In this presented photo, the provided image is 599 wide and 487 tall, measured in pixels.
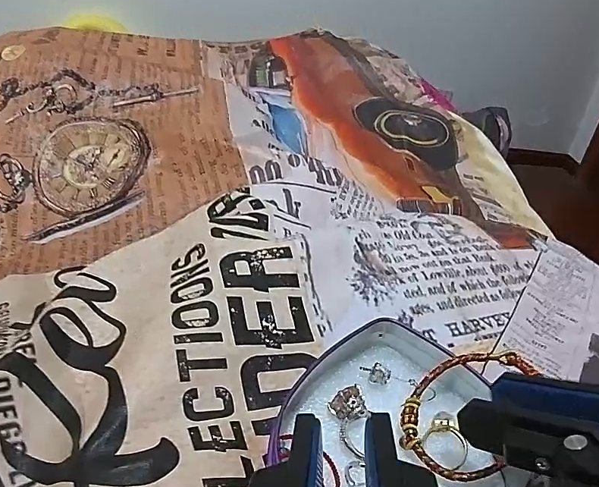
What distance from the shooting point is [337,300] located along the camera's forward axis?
0.816ft

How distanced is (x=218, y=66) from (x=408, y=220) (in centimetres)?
48.8

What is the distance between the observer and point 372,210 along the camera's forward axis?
41.7cm

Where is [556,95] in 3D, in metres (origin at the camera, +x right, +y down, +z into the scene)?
(1.096, -0.692, 1.755)

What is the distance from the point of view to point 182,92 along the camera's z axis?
0.52m

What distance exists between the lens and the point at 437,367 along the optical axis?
18.0 centimetres

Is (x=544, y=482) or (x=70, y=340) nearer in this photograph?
(x=544, y=482)

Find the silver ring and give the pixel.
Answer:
(352, 422)

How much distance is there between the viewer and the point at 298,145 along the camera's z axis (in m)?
0.54

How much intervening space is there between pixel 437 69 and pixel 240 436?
5.333ft

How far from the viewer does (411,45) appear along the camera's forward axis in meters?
1.46

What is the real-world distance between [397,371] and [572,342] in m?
0.13

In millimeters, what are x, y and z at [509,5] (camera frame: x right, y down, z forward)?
(727, -900, 1423)

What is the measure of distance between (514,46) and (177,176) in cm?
161.2

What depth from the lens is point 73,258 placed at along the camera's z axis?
0.37 metres

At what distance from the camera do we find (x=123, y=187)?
42.8 centimetres

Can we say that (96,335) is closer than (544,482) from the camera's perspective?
No

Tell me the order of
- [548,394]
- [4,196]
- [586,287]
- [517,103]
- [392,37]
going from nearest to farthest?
[548,394], [586,287], [4,196], [392,37], [517,103]
